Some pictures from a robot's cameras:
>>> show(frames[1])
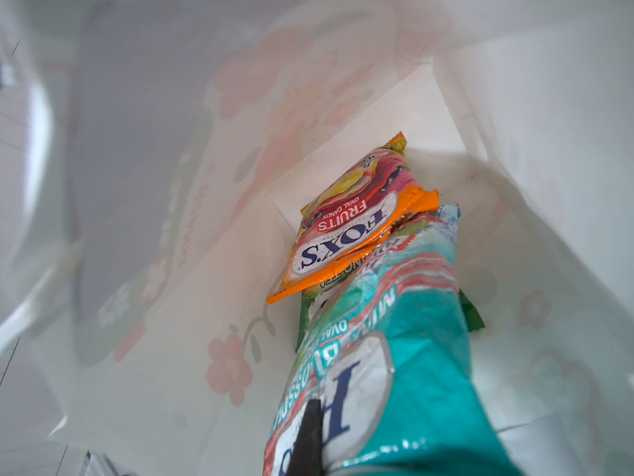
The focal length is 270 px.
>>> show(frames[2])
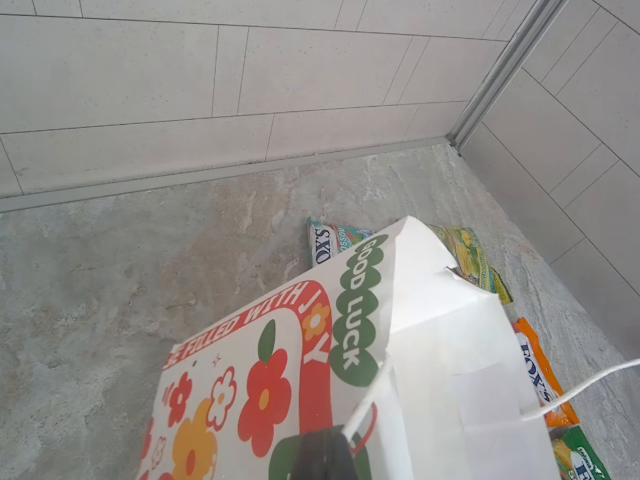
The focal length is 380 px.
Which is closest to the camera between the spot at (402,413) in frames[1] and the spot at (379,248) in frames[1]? The spot at (402,413) in frames[1]
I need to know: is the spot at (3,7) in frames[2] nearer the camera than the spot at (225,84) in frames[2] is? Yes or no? Yes
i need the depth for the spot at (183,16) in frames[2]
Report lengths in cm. 40.1 centimetres
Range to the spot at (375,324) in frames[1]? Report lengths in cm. 8.9 centimetres
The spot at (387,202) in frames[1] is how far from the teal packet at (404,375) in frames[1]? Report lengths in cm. 14.0 centimetres
